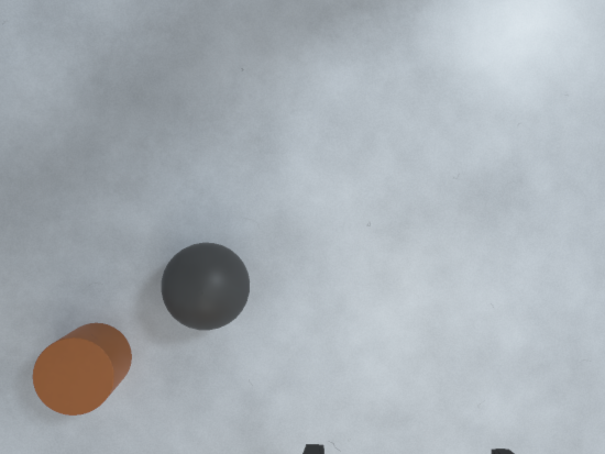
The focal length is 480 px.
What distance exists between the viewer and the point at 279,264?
0.849 ft

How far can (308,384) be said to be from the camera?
0.859 feet

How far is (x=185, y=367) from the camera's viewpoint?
25.6cm

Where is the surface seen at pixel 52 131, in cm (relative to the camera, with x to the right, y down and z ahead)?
(-12.9, -4.9, 24.7)

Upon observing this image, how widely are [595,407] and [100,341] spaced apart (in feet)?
0.90

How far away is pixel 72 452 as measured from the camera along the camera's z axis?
0.825ft

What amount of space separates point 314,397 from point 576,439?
0.15 metres

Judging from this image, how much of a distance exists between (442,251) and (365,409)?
0.10m

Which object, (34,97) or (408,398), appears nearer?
(34,97)

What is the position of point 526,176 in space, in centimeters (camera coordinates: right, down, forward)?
(12.5, -2.8, 27.0)

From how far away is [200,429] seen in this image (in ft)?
0.84

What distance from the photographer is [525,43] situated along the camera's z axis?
0.27 m

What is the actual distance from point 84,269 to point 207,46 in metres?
0.13

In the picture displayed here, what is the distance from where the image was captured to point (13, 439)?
24.9cm

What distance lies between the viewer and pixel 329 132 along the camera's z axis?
260 mm
